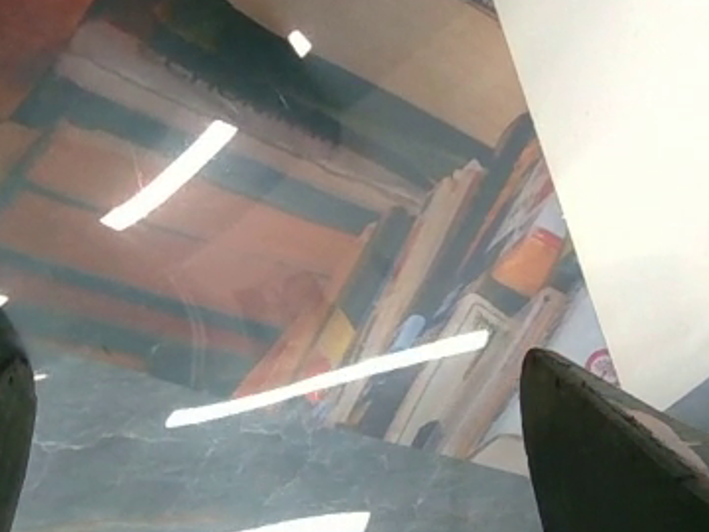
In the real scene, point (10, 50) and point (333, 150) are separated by 0.06m, point to point.
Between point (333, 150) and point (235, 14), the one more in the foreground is point (235, 14).
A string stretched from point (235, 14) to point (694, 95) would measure 0.11m.
